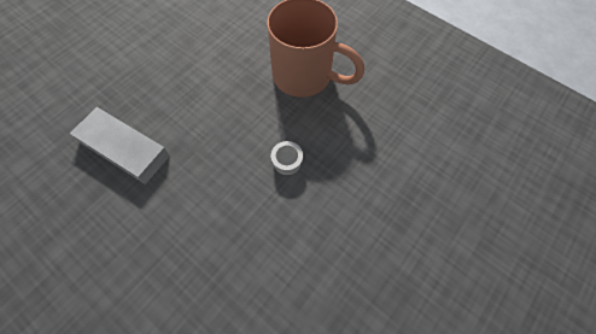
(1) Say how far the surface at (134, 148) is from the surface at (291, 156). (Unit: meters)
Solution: 0.162
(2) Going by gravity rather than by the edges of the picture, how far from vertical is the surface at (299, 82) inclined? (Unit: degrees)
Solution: 0
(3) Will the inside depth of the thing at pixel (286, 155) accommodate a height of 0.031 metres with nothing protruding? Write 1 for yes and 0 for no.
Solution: 0
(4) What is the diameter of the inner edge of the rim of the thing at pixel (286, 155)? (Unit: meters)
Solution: 0.023
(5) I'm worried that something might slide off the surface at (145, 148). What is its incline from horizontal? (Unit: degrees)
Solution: 0
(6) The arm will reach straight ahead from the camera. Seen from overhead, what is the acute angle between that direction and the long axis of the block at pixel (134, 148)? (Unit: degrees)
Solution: 59
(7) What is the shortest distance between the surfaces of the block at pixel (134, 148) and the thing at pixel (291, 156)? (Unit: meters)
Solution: 0.111
